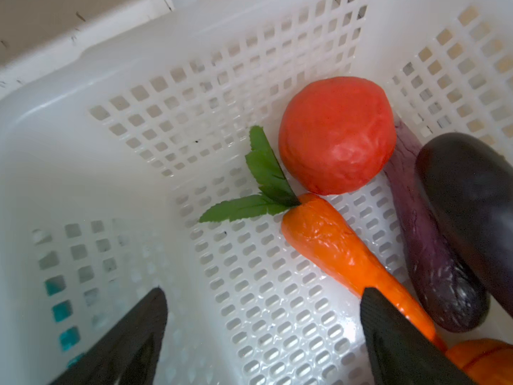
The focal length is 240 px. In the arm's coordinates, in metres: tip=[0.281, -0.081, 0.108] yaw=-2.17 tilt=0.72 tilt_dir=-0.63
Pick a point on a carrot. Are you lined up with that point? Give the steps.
Carrot: pixel (325, 242)
Going straight down, the gripper lands at: (258, 267)
Offset right in the image ≈ 0.043 m
Offset up in the image ≈ 0.019 m
Image right, in the arm's axes = (cos(yaw), sin(yaw)) = (cos(-2.17), sin(-2.17)) = (-0.564, -0.826)
Image up, in the arm's axes = (-sin(yaw), cos(yaw)) = (0.826, -0.564)
Move = offset right × image right + offset up × image up = 0.043 × (-0.564, -0.826) + 0.019 × (0.826, -0.564) = (-0.009, -0.046) m
Goal = tip + move = (0.281, -0.081) + (-0.009, -0.046) = (0.272, -0.127) m
Length of the move = √((-0.009)² + (-0.046)²) = 0.047 m
Lined up (within 0.02 m)? 0.047 ≥ 0.02, so no
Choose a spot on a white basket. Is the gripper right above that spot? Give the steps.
White basket: pixel (24, 149)
Going straight down, the gripper lands at: (258, 267)
Offset right in the image ≈ -0.102 m
Offset up in the image ≈ 0.057 m
Image right, in the arm's axes = (cos(yaw), sin(yaw)) = (cos(-2.17), sin(-2.17)) = (-0.564, -0.826)
Image up, in the arm's axes = (-sin(yaw), cos(yaw)) = (0.826, -0.564)
Move = offset right × image right + offset up × image up = -0.102 × (-0.564, -0.826) + 0.057 × (0.826, -0.564) = (0.105, 0.052) m
Goal = tip + move = (0.281, -0.081) + (0.105, 0.052) = (0.386, -0.029) m
Length of the move = √(0.105² + 0.052²) = 0.117 m
Lined up (within 0.02 m)? 0.117 ≥ 0.02, so no
